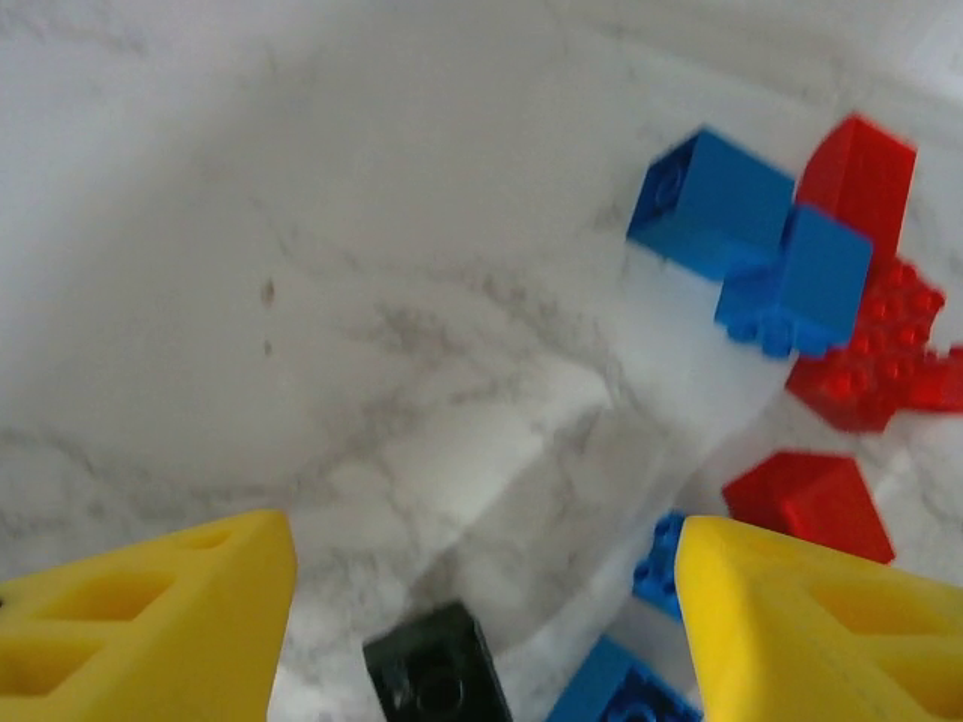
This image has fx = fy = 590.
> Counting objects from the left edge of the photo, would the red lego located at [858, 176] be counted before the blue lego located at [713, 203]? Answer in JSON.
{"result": "no"}
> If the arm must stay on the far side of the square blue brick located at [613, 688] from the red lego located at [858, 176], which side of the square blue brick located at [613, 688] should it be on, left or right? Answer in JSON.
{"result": "left"}
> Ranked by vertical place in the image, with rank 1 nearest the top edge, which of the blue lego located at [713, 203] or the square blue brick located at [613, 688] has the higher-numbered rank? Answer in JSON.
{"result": "the square blue brick"}
